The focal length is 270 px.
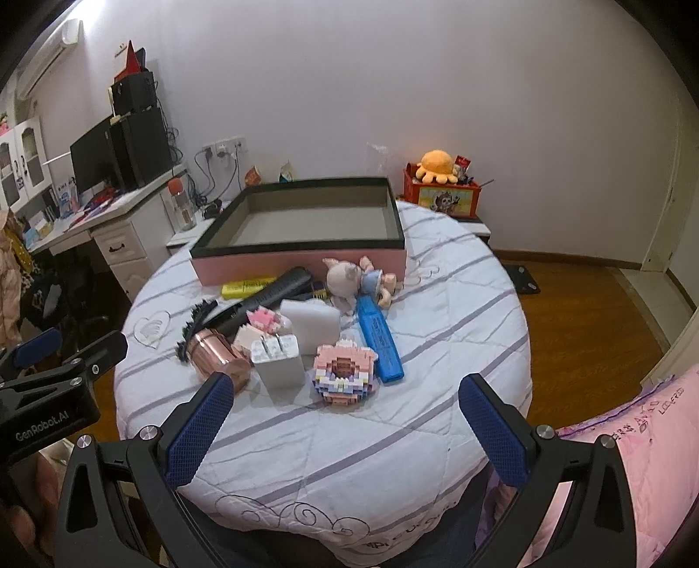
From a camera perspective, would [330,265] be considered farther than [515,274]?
No

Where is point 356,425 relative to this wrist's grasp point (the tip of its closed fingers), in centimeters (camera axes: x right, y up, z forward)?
(0.9, -6.5, 7.3)

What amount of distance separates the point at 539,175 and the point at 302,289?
5.221 ft

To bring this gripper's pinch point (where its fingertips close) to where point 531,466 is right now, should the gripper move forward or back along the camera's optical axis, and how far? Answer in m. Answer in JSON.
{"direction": "back", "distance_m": 0.076}

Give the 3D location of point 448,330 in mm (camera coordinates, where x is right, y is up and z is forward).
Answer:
(109, -32, 268)

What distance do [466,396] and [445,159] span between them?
45.85 inches

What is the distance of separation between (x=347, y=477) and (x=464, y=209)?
3.924 ft

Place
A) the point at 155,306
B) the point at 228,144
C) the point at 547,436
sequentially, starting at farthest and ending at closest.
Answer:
the point at 228,144 > the point at 155,306 > the point at 547,436

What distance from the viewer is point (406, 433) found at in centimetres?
19.4

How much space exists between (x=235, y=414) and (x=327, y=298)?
16.9 centimetres

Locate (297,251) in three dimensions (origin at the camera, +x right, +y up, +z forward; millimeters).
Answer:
(-56, 56, 311)

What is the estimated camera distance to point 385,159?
3.388 ft

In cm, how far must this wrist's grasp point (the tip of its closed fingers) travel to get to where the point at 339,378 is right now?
9.6

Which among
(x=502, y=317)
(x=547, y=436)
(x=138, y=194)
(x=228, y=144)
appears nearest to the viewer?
(x=547, y=436)

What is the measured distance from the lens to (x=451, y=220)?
17.40 inches

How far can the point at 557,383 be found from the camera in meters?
0.887

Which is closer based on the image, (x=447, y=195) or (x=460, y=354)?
(x=460, y=354)

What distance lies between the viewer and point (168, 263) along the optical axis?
403 millimetres

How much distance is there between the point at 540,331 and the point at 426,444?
1312 millimetres

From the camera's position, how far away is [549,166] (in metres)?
1.074

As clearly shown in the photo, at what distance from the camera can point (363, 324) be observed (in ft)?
0.892

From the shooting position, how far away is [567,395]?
2.740ft

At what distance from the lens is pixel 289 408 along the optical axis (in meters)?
0.217

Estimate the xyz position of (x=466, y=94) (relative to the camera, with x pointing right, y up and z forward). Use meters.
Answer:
(0.576, 0.969, 0.896)

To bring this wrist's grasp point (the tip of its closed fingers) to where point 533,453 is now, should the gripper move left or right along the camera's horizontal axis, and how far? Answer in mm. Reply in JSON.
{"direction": "right", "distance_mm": 54}

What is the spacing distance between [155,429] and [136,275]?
130.9 centimetres

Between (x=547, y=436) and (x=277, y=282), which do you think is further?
(x=277, y=282)
